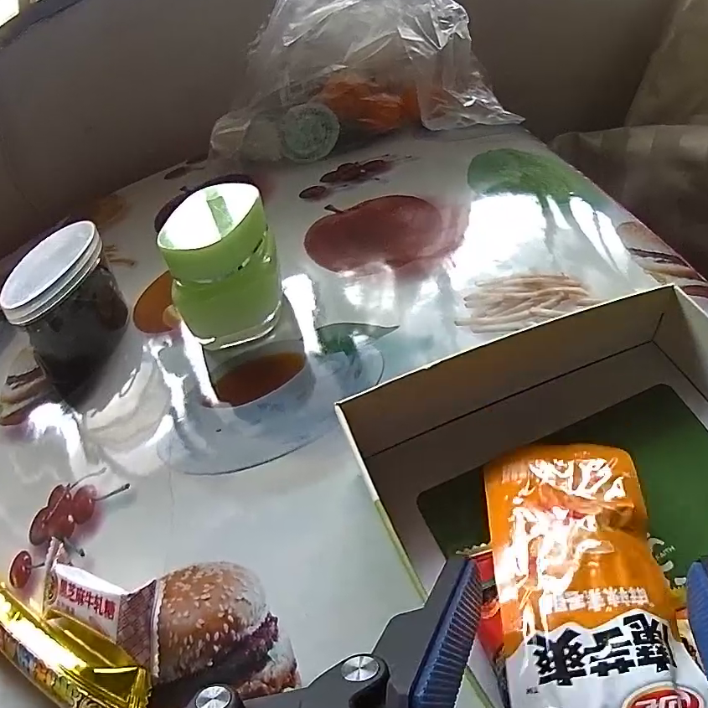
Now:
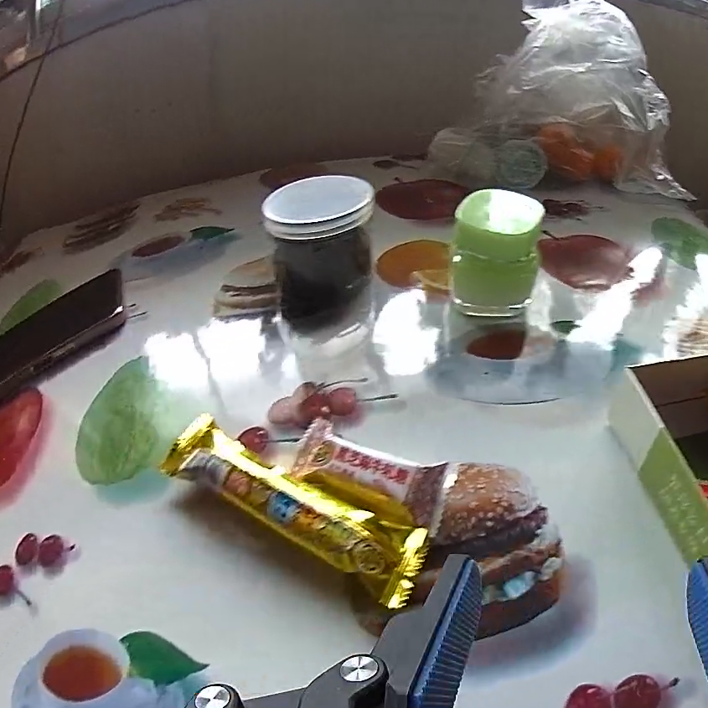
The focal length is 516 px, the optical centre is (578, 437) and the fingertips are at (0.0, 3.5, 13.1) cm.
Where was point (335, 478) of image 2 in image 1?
[66, 615]
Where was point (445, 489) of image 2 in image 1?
[155, 616]
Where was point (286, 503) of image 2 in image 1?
[26, 656]
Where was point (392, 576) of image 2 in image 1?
out of view
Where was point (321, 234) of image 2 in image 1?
[42, 308]
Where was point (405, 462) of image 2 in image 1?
[112, 589]
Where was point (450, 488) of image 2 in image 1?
[162, 612]
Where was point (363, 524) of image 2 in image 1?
[79, 677]
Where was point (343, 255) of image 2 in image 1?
[85, 317]
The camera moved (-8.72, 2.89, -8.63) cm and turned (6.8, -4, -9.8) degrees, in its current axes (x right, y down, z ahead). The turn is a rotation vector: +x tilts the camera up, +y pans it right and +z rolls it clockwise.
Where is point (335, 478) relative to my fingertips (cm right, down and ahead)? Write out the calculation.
In image 1: (66, 615)
Lens distortion: too large to triangulate
Estimated depth ≈ 19.9 cm
Right of the camera ≈ -10.2 cm
Down from the camera ≈ 1.7 cm
From the fingertips = (right, down, depth) - fingertips = (-10.2, 1.7, 19.9) - (0.0, 3.5, 13.1) = (-10.2, -1.8, 6.8) cm
Would closing now pinch that exact spot? no
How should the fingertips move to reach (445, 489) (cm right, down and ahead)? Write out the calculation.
In image 1: (155, 616)
Lens distortion: too large to triangulate
Estimated depth ≈ 21.1 cm
Right of the camera ≈ -5.6 cm
Down from the camera ≈ 2.2 cm
From the fingertips = (right, down, depth) - fingertips = (-5.6, 2.2, 21.1) - (0.0, 3.5, 13.1) = (-5.6, -1.3, 8.0) cm
Would closing now pinch that exact spot? no
